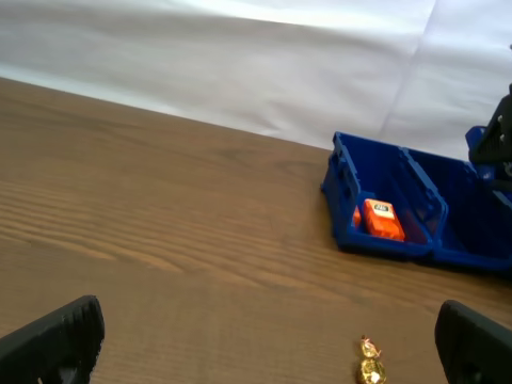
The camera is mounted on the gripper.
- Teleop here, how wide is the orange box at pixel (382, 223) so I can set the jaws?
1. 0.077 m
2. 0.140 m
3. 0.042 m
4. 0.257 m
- 3.
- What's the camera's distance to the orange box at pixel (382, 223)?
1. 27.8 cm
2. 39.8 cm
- 2.
